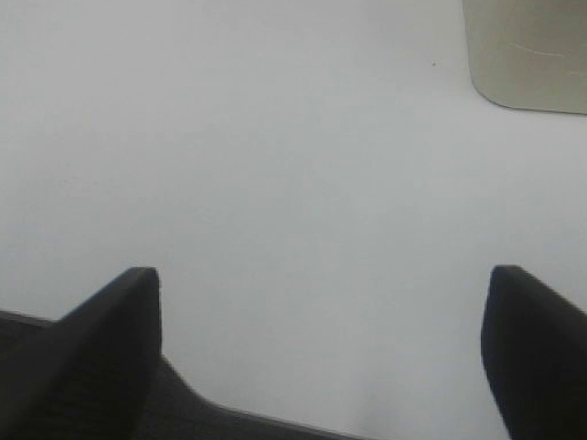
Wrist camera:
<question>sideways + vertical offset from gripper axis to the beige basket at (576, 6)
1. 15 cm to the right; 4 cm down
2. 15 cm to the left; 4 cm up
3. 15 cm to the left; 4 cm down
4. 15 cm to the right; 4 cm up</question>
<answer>4.</answer>
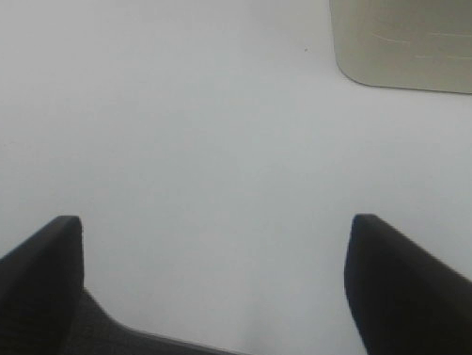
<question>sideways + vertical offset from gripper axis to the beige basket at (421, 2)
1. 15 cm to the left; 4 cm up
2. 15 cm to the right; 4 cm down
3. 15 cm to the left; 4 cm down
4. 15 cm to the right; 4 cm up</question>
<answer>4.</answer>
